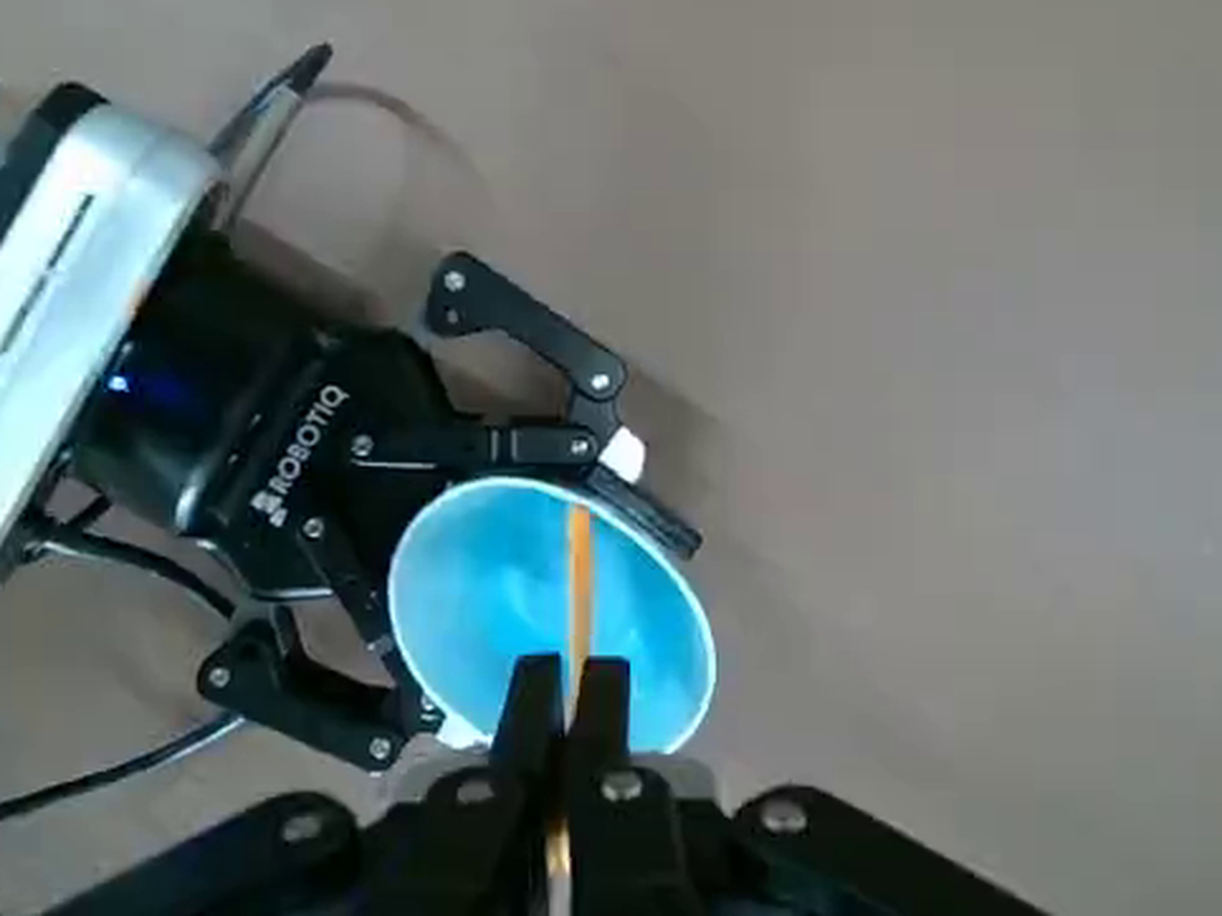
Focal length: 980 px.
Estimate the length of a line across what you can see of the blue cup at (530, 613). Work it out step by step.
True size ≈ 7.8 cm
Edge pixels: (390, 609), (706, 618)
Size in pixels = √((706 - 390)² + (618 - 609)²) = 316 px
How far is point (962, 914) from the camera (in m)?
0.087
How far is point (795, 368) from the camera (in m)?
0.317
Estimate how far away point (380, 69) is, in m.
0.326
